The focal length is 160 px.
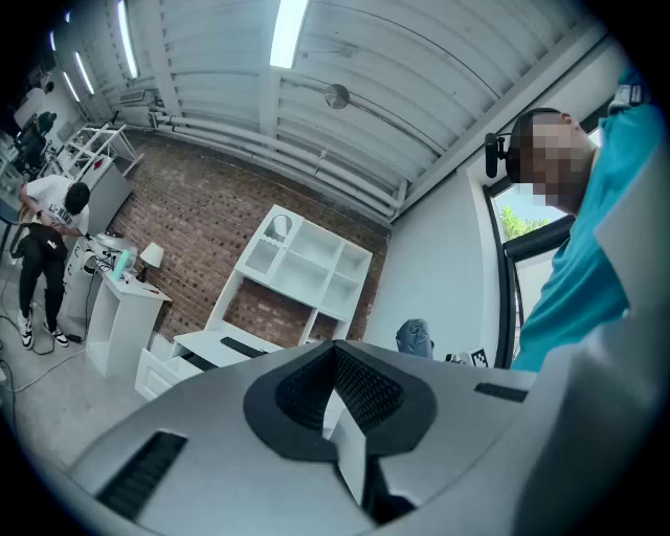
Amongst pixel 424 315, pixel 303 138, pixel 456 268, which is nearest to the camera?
pixel 456 268

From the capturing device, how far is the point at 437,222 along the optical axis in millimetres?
1285

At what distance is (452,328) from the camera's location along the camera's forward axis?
77.0cm

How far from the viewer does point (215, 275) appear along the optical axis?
128.5 cm

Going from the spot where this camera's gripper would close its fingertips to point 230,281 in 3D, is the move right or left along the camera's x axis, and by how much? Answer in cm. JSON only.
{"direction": "left", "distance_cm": 78.8}

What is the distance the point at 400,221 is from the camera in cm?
195.4

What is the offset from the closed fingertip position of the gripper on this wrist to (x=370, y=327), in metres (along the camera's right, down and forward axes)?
(0.354, 0.578, 1.425)

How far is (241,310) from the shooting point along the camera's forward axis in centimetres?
128.3

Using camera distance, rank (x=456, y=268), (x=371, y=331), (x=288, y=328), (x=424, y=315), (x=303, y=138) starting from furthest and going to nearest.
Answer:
(x=303, y=138)
(x=371, y=331)
(x=288, y=328)
(x=424, y=315)
(x=456, y=268)

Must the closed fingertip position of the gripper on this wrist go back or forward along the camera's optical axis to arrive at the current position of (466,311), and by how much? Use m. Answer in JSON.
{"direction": "forward", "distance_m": 0.623}

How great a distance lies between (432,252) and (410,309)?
1.660 ft

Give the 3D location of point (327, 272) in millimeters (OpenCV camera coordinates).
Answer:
(-64, 62, 1352)

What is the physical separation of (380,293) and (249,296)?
1.310 metres

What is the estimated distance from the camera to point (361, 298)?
5.456ft

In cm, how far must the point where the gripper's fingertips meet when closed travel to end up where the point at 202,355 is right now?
92.8

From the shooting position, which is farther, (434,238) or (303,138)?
(303,138)

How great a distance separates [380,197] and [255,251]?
4.336 feet

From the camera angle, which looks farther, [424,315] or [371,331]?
[371,331]

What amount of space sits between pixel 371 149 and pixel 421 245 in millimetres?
1191

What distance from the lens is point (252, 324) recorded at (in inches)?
50.54

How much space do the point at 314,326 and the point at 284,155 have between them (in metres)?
1.848

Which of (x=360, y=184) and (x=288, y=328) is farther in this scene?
(x=360, y=184)

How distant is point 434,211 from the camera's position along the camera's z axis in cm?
136.7

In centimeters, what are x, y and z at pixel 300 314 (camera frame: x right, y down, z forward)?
(-31.7, 46.4, 143.8)

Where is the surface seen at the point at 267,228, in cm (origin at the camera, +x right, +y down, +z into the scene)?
(-55.7, -30.6, 124.0)

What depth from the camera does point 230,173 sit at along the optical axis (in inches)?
62.71

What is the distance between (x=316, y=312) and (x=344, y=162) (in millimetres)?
1766
